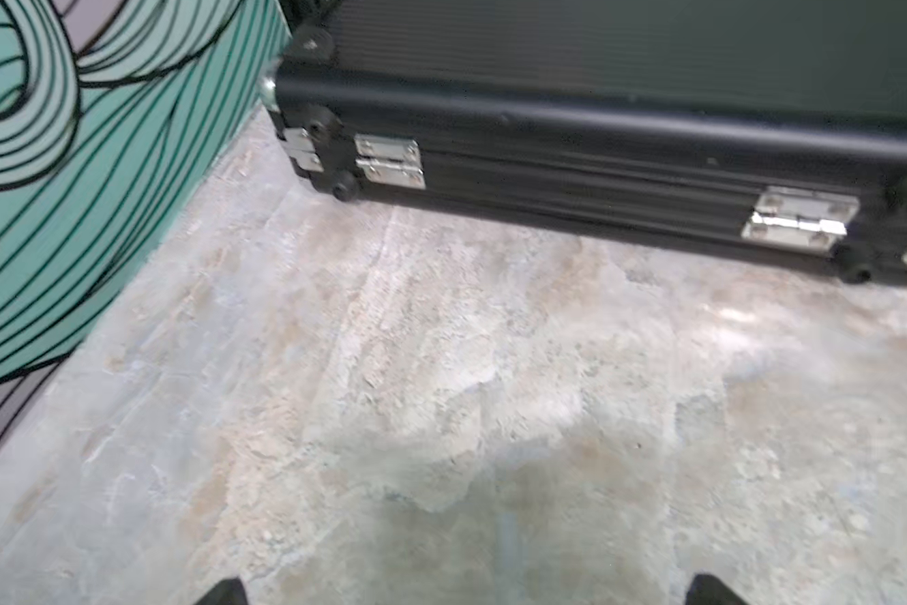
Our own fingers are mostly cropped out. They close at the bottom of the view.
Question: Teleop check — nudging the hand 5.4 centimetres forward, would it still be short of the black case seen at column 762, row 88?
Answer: Yes.

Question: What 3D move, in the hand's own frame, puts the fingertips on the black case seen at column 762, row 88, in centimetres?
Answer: right by 10.8, up by 8.7, forward by 12.2

